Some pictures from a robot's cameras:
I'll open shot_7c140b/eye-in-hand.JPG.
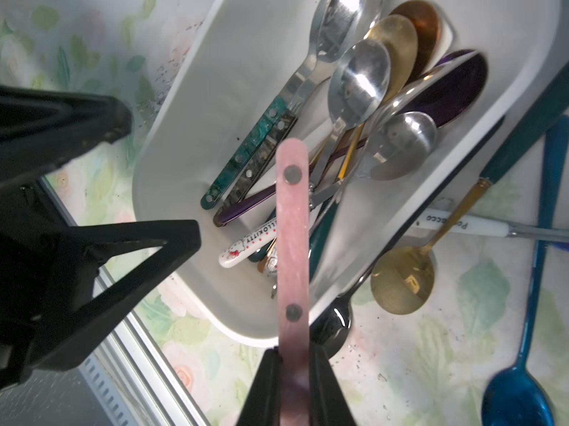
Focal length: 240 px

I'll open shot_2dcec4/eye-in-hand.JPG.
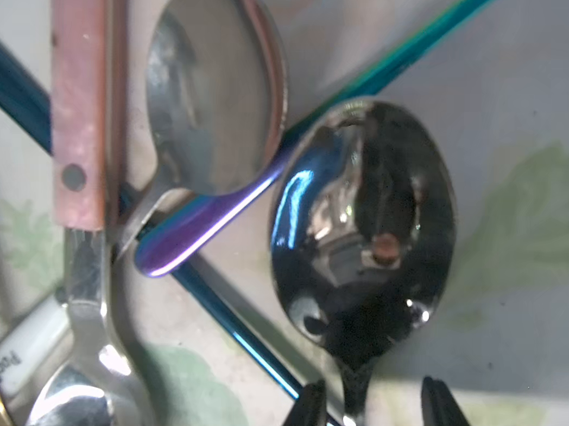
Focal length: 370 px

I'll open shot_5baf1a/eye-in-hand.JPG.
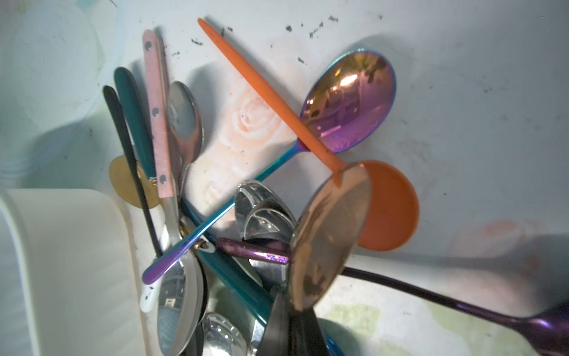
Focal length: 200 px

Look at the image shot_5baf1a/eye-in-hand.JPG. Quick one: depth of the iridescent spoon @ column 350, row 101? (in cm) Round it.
Looks like 10 centimetres.
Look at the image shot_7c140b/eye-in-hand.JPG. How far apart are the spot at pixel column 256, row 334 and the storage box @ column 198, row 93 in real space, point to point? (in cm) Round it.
16 centimetres or so.
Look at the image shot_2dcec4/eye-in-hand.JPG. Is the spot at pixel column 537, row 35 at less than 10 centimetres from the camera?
Yes.
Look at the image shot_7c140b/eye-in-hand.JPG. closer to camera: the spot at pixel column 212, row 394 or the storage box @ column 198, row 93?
That's the storage box @ column 198, row 93.
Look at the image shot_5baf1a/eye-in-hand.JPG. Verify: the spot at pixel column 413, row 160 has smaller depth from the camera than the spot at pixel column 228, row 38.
Yes.
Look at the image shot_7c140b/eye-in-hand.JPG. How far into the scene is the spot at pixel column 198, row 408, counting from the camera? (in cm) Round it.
Maybe 26 centimetres.
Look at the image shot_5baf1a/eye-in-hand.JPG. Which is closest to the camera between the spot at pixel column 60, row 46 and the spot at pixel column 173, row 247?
The spot at pixel column 173, row 247 is closer.
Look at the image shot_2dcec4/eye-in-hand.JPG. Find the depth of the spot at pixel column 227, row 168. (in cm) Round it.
Around 9 centimetres.
